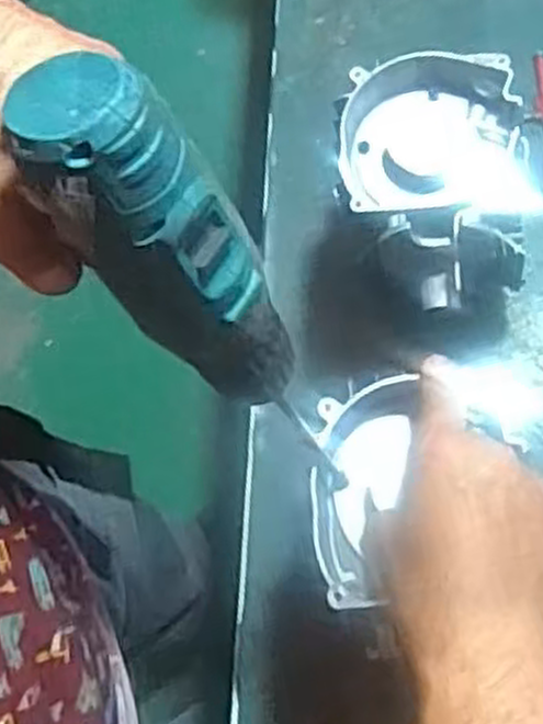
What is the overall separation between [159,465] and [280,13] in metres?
0.809

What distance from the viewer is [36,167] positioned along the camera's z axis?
25.7cm

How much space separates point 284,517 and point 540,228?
30.5 centimetres

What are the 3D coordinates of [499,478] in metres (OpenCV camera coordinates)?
(0.101, 0.049, 0.401)

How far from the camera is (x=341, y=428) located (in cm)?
51.7

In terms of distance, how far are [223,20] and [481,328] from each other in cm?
120.1

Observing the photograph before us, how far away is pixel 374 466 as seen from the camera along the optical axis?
517 millimetres

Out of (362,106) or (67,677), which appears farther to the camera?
(362,106)

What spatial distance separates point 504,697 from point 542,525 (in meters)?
0.077

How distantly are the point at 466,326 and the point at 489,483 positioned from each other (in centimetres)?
32.5

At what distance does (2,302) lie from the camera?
1.637m

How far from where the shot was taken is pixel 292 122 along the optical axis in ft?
2.591

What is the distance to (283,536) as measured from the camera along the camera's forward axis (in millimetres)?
696

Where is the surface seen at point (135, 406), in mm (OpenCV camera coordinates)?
(-214, 59, 1468)

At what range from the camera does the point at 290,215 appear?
0.770 metres

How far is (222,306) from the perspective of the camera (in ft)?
1.045

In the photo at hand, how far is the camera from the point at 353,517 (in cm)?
51.6

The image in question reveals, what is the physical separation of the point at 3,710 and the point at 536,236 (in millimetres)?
522

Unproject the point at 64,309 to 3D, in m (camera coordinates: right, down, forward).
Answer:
(-0.348, -0.097, 1.530)
